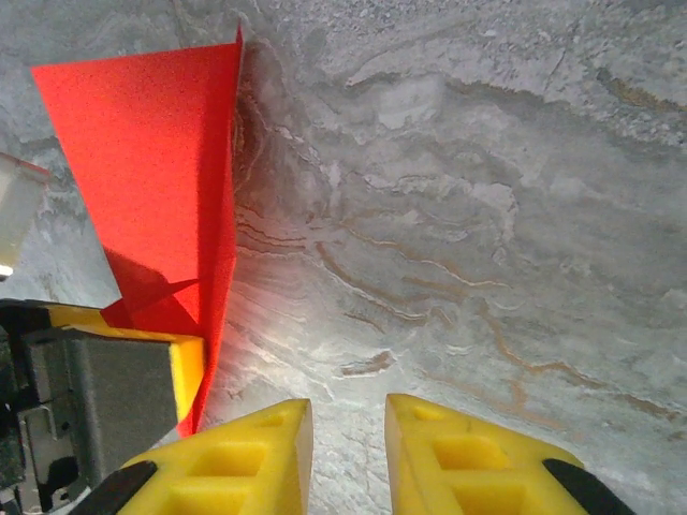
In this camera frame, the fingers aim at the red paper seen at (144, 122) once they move up.
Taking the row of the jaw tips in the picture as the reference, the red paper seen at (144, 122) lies above it.
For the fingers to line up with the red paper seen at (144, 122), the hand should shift 8.7 cm left.
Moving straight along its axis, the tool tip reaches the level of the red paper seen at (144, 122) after 11.8 cm.
